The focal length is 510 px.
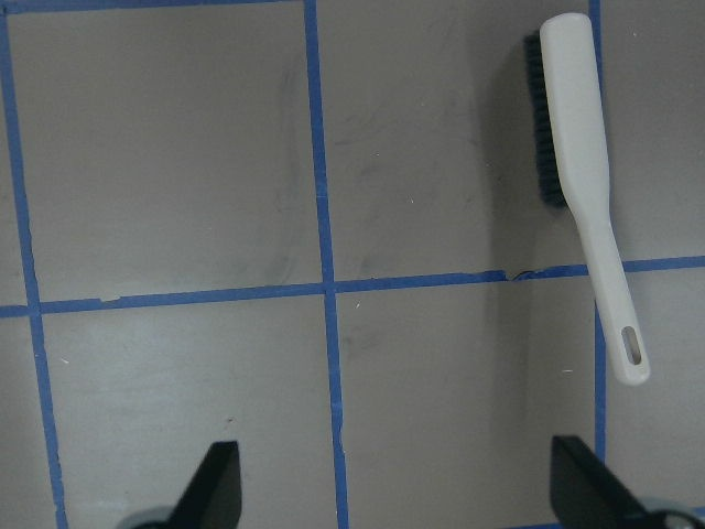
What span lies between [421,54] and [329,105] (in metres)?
0.086

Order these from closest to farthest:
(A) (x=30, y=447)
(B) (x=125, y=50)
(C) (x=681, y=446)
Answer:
1. (B) (x=125, y=50)
2. (A) (x=30, y=447)
3. (C) (x=681, y=446)

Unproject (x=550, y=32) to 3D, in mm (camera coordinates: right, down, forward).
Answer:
(145, -173, 380)

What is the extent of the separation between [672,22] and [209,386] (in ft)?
1.639

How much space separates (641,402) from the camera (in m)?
0.464

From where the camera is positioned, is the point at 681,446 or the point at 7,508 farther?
the point at 681,446

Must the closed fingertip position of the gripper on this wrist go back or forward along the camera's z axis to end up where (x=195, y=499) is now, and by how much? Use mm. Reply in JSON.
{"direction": "back", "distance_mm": 46}

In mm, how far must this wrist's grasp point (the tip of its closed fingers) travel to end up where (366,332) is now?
282

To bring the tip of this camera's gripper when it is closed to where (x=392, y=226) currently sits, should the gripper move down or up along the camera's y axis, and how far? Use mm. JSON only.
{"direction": "up", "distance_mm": 90}

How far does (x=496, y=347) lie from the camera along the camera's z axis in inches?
17.73

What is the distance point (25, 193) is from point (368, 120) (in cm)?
28.4

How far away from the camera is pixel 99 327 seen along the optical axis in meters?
0.429

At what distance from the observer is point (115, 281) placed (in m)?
0.425

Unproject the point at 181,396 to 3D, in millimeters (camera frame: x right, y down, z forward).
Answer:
(-149, 113, 439)

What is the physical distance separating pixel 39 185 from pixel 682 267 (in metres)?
0.551

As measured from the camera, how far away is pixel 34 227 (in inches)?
16.41

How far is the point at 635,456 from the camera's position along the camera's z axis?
1.541ft

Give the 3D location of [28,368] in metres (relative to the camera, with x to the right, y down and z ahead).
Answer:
(-0.275, 0.087, 0.429)

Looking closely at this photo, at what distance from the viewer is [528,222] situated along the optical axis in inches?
17.33

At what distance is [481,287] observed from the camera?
1.456ft

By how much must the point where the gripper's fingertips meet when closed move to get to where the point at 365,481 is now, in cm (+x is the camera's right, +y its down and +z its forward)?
(-0.3, 13.5, 29.6)

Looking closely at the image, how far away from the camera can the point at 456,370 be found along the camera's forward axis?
450 mm

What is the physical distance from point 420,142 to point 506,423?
0.850 feet

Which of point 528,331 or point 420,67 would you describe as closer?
point 420,67

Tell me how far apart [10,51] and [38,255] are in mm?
162

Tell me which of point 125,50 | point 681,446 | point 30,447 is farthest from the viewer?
point 681,446

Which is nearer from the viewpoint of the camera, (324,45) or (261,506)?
(324,45)
